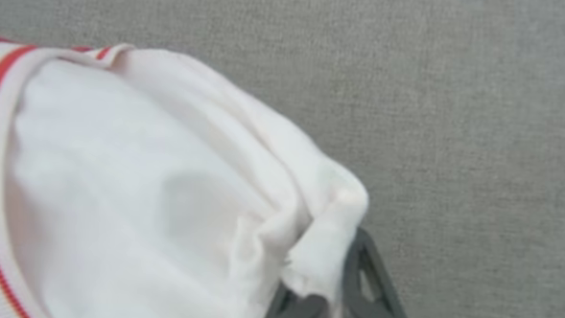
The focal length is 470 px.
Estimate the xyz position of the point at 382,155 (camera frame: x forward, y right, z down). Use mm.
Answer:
(204, 44, -2)

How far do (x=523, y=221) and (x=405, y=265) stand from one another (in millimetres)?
55

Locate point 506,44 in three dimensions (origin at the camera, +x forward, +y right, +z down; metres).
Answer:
(0.220, 0.106, -0.055)

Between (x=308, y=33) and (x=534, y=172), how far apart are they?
122mm

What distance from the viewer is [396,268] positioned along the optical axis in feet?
0.616

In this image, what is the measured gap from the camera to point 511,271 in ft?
0.603

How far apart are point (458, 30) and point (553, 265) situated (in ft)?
0.385

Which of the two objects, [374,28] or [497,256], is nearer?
[497,256]

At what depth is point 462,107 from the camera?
0.209m

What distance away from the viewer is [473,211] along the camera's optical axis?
19.3 centimetres

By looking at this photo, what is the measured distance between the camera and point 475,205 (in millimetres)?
194

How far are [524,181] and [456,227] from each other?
38mm

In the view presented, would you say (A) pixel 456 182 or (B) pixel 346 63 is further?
(B) pixel 346 63

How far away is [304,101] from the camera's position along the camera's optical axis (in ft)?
0.707

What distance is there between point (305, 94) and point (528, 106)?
10.2 cm

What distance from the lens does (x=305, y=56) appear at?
224 mm

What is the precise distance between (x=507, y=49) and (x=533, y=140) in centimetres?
4.7

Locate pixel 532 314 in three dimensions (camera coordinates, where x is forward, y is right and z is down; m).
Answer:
(0.178, 0.103, 0.064)

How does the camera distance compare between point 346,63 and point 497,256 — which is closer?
point 497,256

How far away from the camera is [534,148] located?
0.201 metres

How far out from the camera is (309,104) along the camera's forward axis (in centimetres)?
21.5
